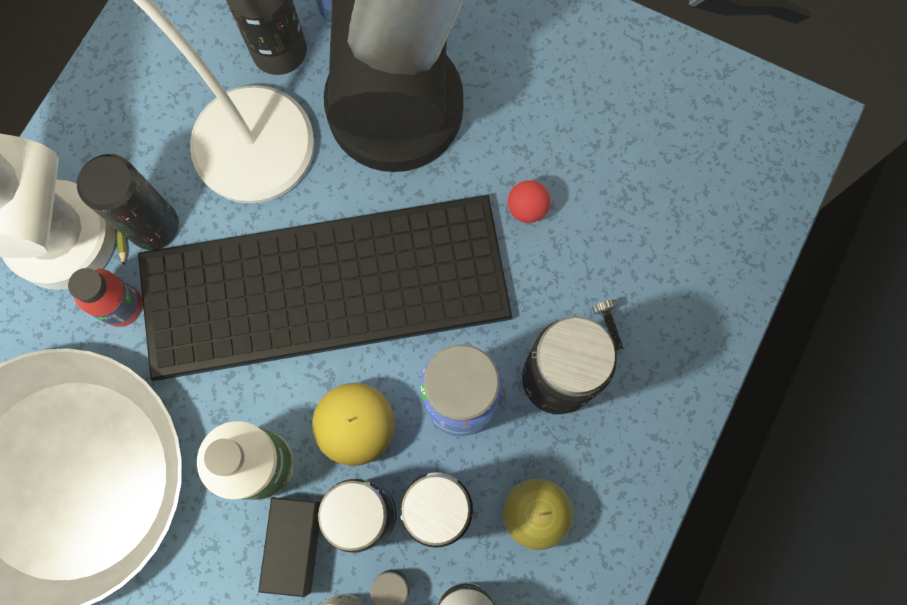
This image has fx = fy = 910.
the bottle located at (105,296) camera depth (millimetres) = 837
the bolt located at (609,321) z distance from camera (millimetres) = 892
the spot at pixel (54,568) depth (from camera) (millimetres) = 853
